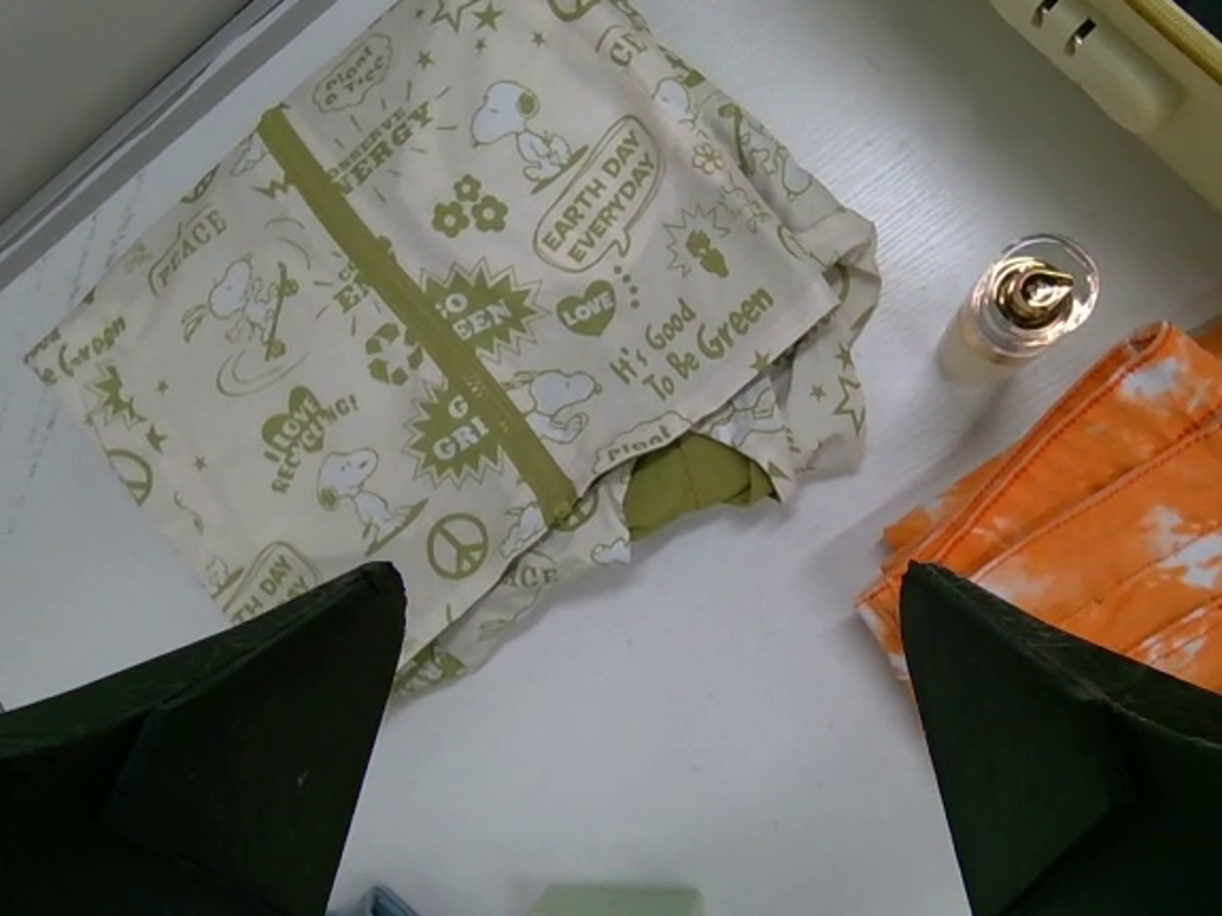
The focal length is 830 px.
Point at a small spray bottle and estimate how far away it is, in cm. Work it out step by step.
Location: (1040, 290)
Edges: (986, 273), (1042, 351)
Apparent span = √((1042 - 986)² + (351 - 273)²) = 96 px
Actual span ≈ 3.2 cm
Distance = focal length × actual span / apparent span = 830 × 3.2 / 96 = 27.7 cm
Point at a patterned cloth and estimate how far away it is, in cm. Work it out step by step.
Location: (506, 258)
Edges: (207, 580), (756, 123)
Apparent span = √((756 - 207)² + (580 - 123)²) = 714 px
Actual span ≈ 33.8 cm
Distance = focal length × actual span / apparent span = 830 × 33.8 / 714 = 39.3 cm
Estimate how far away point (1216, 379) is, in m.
0.313
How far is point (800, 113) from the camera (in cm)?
39.5
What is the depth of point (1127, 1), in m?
0.266
